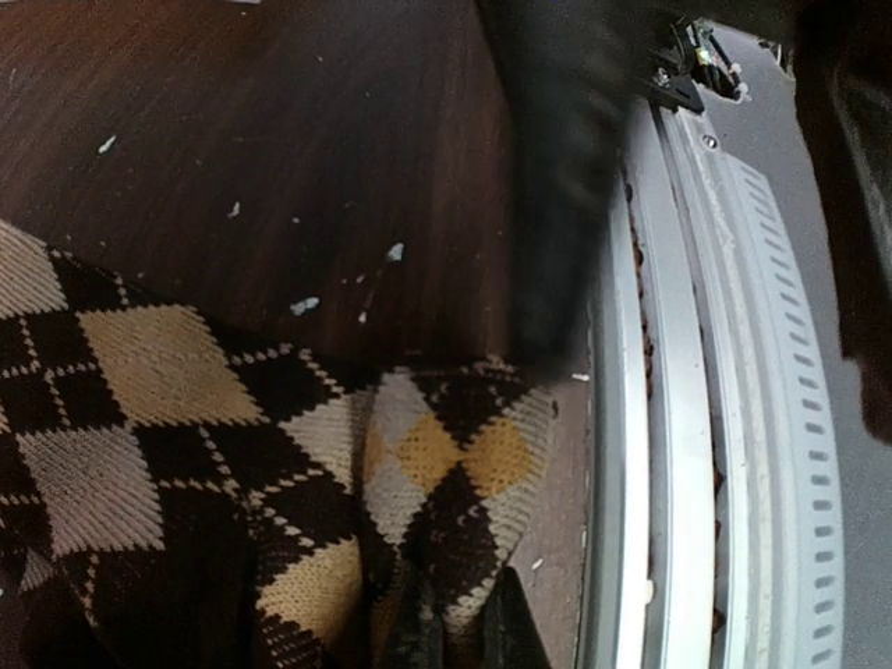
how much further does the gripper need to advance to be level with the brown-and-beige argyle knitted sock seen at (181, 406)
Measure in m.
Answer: 0.016 m
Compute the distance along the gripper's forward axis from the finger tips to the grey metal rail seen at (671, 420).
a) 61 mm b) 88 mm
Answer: a)
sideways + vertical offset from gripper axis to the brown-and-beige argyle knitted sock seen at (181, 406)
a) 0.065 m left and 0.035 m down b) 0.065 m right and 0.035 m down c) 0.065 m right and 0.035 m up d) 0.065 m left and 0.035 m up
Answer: d)
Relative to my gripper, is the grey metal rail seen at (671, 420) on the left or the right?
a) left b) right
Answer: b)
